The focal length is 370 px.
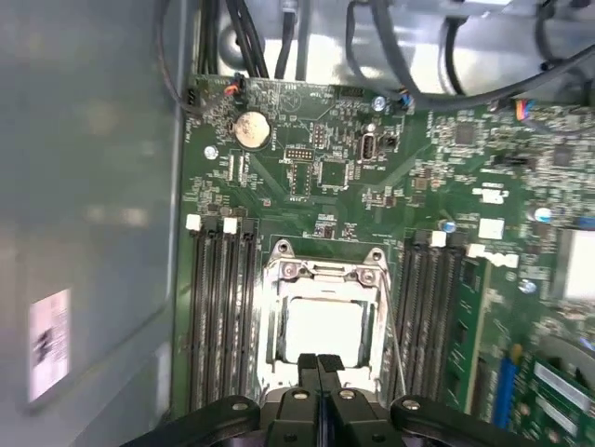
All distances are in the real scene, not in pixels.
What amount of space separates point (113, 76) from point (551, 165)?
0.774 feet

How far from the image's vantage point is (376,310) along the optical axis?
0.224 meters

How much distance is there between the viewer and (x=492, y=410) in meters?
0.233

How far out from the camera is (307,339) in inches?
8.72

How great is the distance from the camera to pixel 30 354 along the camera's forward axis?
0.349 ft

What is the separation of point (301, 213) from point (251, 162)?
4.3 cm

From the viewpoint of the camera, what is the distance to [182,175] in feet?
0.726

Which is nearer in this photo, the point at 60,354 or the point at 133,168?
the point at 60,354

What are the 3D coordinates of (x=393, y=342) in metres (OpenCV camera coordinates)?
(0.061, 0.070, 0.228)

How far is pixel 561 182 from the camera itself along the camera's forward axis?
0.716 ft

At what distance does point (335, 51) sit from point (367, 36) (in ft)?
0.071

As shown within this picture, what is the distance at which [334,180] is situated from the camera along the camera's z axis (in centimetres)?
22.0

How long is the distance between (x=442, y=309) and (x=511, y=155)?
0.100m

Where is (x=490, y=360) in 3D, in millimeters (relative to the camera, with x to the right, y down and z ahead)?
(123, 83, 230)

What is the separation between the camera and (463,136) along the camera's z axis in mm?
217

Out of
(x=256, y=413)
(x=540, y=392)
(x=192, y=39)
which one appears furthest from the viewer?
(x=192, y=39)

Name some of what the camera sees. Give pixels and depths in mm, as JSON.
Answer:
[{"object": "thin lever rod", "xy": [395, 347], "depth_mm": 227}, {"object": "cpu", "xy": [324, 330], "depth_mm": 221}]

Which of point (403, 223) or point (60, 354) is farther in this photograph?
point (403, 223)
